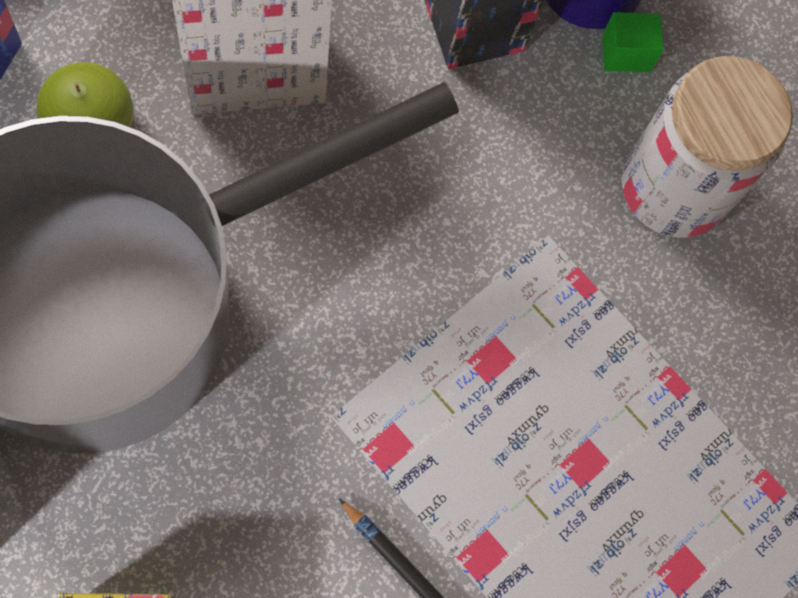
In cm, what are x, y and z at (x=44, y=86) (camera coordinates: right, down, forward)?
(-24.6, -14.7, 89.2)

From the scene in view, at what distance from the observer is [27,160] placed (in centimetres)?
85.7

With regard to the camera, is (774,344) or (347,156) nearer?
(347,156)

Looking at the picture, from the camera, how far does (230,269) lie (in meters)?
0.92

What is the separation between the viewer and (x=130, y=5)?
3.189 ft

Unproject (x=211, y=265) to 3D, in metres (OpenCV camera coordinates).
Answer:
(-0.133, -0.024, 0.914)

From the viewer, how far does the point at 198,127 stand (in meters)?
0.95

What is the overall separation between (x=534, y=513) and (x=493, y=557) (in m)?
0.04

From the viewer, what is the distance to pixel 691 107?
831 mm

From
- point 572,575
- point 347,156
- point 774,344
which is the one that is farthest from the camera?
point 774,344

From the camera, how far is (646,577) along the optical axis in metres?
0.88

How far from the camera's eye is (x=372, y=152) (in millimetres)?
818

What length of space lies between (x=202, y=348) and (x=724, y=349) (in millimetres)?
383

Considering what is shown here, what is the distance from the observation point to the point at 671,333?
931mm

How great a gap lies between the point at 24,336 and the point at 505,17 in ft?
1.33

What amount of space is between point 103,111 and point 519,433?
36.5 cm
